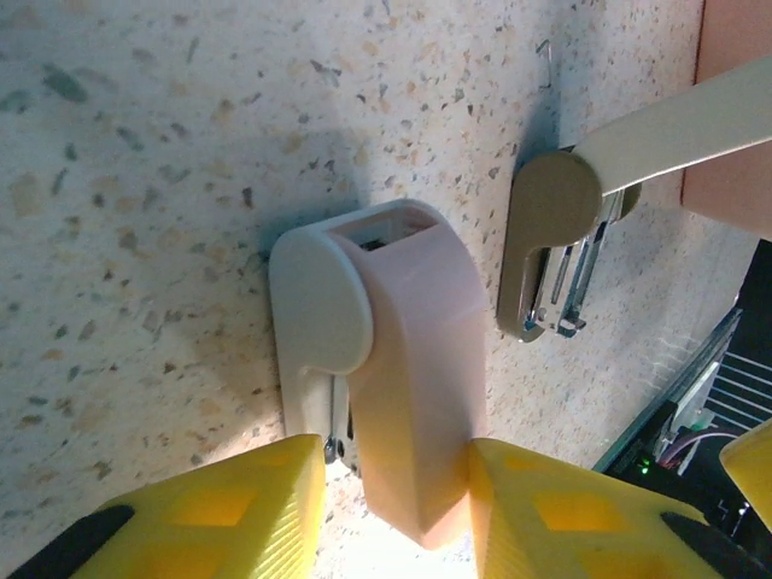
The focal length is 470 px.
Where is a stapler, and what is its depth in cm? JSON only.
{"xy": [572, 192], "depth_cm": 12.2}
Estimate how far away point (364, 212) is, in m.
0.08
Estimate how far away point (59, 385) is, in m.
0.07
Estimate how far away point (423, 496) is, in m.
0.09
